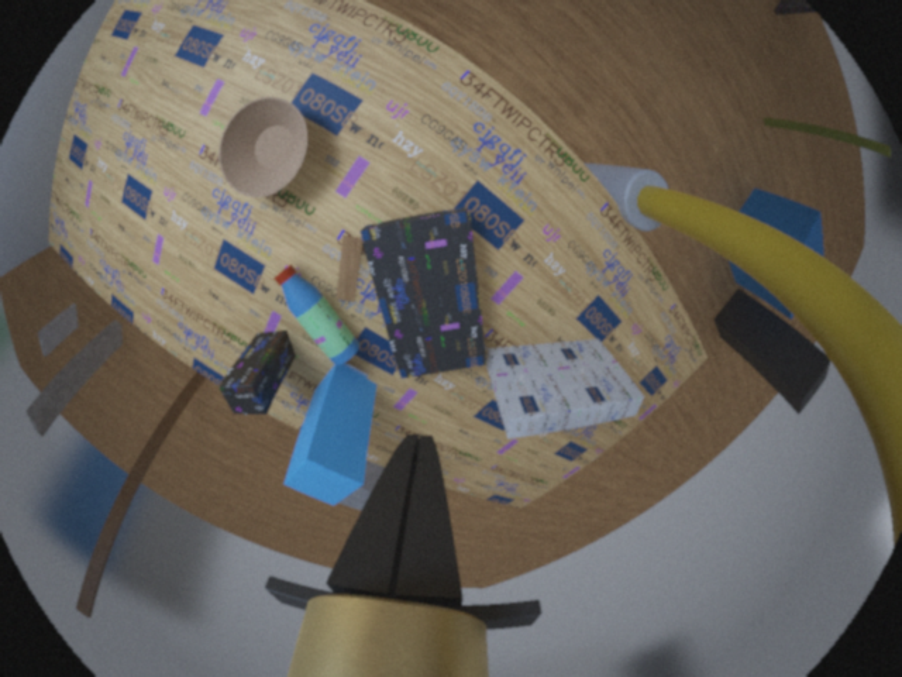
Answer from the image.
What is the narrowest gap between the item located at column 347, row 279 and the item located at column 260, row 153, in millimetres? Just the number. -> 99
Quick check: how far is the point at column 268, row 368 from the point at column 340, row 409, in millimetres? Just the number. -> 112
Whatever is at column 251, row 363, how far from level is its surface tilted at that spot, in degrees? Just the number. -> 90
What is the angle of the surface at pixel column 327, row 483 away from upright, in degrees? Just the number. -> 90
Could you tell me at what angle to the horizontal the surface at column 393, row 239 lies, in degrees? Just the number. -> 0
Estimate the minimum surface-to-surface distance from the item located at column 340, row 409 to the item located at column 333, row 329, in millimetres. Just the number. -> 18
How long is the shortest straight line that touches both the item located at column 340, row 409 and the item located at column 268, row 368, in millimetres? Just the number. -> 58
